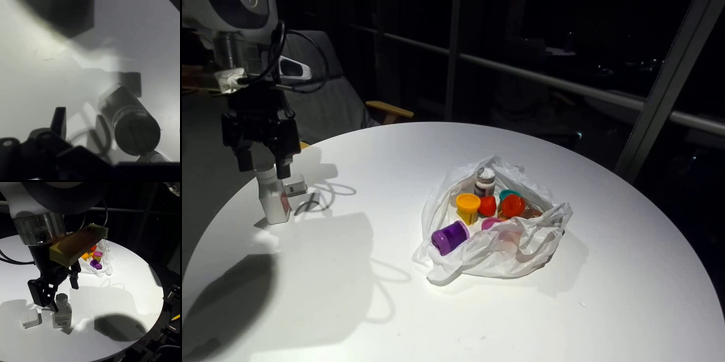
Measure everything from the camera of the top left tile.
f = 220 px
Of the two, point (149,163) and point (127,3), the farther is point (127,3).
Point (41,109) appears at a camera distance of 27.1 cm.
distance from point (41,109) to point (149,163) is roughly 19.3 cm
